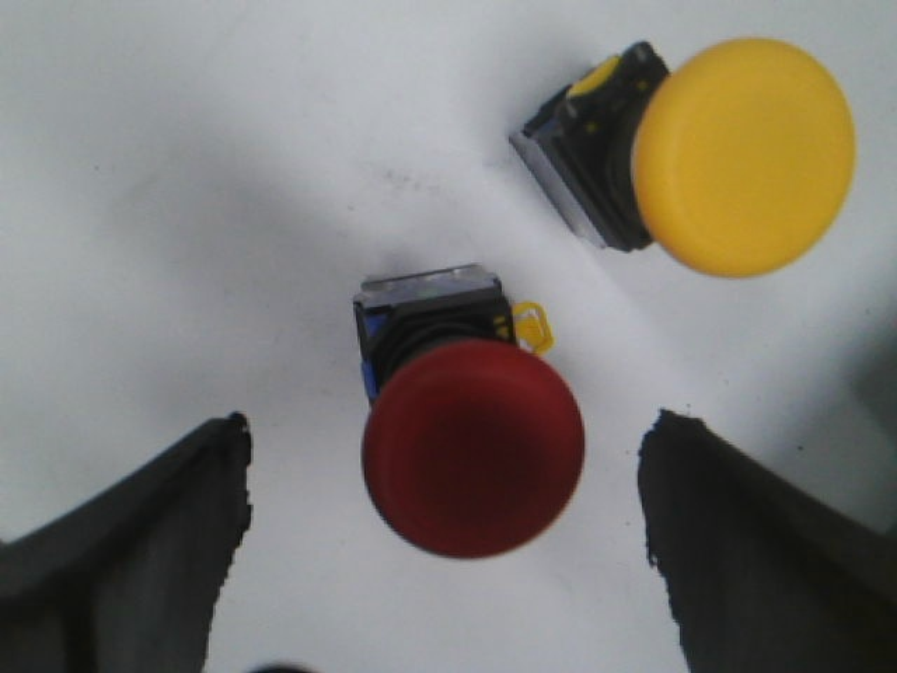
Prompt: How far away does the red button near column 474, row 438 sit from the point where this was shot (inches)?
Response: Approximately 4.5 in.

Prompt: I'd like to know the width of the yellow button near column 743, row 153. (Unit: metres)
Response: 0.036 m wide.

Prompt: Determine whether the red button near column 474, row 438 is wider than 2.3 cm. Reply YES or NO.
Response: YES.

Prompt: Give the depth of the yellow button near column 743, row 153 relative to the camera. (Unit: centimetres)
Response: I'd say 11.1 cm.

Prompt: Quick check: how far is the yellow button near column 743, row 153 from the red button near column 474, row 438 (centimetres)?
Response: Around 6.3 cm, point to point.

